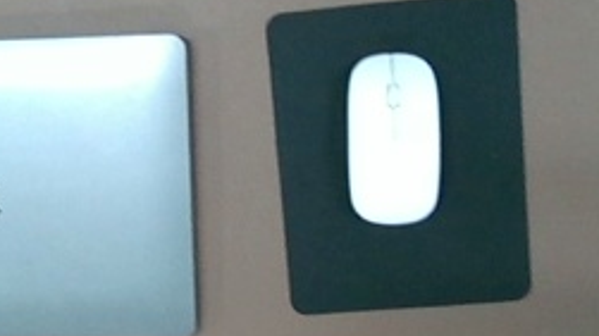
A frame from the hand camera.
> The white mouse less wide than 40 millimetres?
no
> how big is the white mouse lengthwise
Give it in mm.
112
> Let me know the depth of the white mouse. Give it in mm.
597
